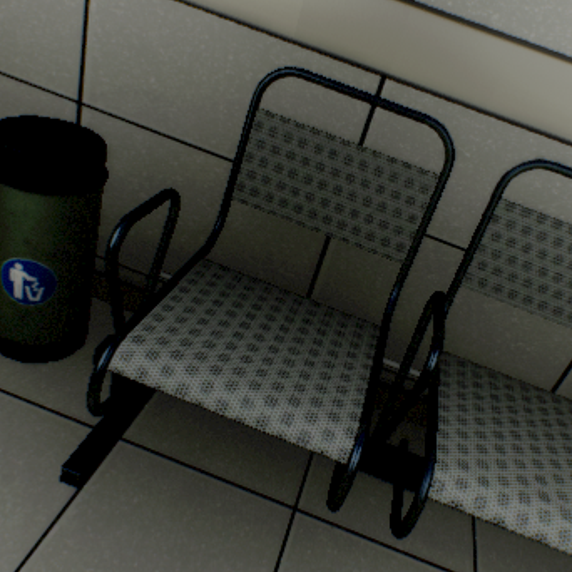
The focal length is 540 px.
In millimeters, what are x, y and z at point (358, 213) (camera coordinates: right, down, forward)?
(198, -195, 1400)

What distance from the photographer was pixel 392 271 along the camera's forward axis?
1573mm

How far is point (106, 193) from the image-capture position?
5.65 ft

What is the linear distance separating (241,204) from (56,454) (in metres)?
0.82

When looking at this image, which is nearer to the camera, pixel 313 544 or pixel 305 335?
pixel 305 335

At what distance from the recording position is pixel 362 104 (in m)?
1.37

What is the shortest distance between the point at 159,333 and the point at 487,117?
94cm

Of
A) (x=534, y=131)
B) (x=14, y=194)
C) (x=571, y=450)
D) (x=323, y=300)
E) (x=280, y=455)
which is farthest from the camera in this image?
(x=323, y=300)

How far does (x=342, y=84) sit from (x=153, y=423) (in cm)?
104

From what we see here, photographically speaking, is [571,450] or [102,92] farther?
[102,92]

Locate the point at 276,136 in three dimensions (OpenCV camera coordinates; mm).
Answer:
(-18, -392, 1385)

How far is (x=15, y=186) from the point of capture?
1293mm

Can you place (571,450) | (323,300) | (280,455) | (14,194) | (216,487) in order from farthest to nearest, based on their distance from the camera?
(323,300) > (280,455) > (216,487) > (14,194) > (571,450)

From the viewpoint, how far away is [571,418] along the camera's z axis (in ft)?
4.11

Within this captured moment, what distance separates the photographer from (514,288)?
137 centimetres

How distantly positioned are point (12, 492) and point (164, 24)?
1.20m

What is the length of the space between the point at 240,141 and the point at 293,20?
0.32 metres

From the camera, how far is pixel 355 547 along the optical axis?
4.49ft

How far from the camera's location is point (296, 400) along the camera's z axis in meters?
1.08

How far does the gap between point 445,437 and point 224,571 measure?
0.59 meters

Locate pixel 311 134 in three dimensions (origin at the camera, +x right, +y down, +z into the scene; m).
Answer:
(0.07, -0.39, 1.36)

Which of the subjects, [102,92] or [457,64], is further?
[102,92]

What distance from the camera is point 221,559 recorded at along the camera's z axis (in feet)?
4.16
